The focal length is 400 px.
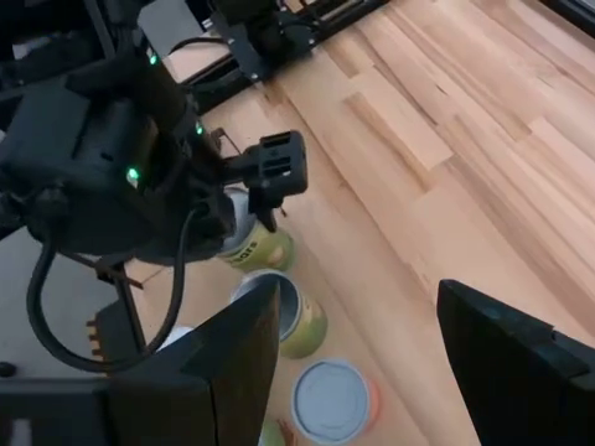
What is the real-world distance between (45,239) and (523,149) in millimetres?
505

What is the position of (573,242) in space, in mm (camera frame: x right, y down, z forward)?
(307, 21, 422)

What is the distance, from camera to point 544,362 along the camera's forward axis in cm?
6.0

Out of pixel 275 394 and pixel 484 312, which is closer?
pixel 484 312

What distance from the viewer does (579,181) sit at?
44.7 cm

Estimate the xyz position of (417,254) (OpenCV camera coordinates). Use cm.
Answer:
(14.4, 3.8, 47.1)

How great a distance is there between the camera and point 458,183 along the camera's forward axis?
492 mm

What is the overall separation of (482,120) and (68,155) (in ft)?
1.62

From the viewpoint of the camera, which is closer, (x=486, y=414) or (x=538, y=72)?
(x=486, y=414)

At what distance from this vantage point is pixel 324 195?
21.52 inches

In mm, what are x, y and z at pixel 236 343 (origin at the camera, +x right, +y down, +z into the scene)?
(-10, 21, 70)

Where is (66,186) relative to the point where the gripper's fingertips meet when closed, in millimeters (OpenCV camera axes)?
(-124, -36, 84)

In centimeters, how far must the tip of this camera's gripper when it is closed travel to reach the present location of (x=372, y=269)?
38.2

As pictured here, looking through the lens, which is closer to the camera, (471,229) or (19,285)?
(471,229)

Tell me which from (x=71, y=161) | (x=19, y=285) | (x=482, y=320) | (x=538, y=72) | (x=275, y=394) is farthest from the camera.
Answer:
(x=19, y=285)

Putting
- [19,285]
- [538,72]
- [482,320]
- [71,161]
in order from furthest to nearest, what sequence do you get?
[19,285]
[538,72]
[71,161]
[482,320]

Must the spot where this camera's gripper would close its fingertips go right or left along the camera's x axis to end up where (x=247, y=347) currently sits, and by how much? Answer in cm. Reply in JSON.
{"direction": "left", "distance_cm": 2.8}

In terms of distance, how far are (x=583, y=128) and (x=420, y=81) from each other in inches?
8.78

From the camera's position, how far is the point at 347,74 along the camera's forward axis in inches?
24.67

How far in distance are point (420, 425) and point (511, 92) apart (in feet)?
1.43

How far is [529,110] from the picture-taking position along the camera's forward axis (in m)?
0.50

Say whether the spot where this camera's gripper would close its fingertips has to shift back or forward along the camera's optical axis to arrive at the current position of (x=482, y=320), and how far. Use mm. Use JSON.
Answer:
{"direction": "back", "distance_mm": 30}

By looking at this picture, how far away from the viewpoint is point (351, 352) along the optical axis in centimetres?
40.9

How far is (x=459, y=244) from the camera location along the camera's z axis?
460 mm

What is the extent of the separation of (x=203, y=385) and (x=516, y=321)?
0.06 metres

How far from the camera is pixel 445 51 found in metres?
0.59

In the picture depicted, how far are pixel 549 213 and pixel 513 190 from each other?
4.8cm
